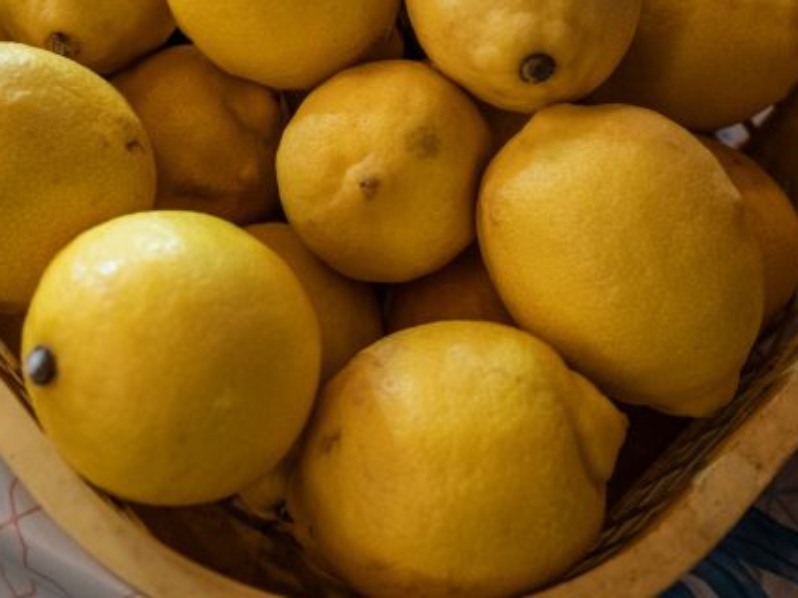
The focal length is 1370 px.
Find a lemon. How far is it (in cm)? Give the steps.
Location: (623, 252)
Edge pixels: (526, 125), (733, 395)
Size in pixels = √((733 - 526)² + (395 - 125)²) = 340 px
Actual size ≈ 8.3 cm
Distance from the camera = focal length · actual size / size in pixels = 1370 · 8.3 / 340 = 33.4 cm
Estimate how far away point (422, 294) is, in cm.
39.0
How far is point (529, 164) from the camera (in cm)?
34.3
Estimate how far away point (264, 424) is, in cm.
30.9
